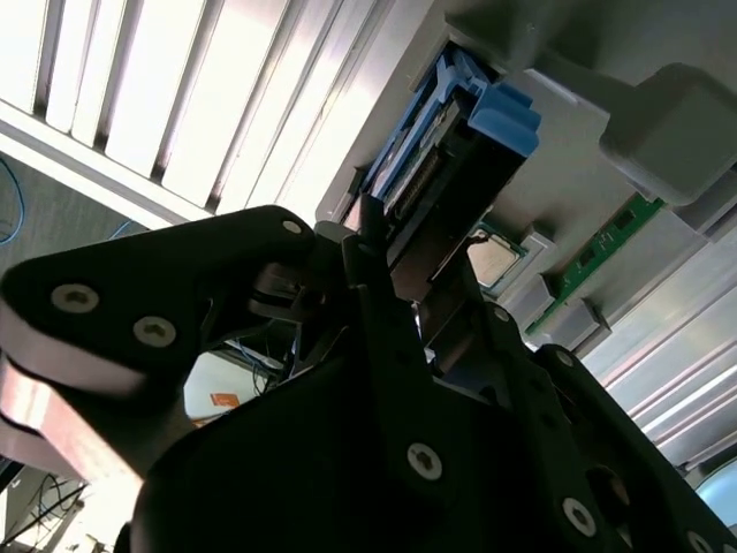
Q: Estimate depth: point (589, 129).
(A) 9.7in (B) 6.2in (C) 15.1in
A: (A) 9.7in
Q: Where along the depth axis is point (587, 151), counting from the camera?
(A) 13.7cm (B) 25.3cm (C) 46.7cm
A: (B) 25.3cm
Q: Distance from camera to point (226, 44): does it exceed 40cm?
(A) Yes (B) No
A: (B) No
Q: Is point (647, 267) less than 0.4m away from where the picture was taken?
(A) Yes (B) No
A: (A) Yes
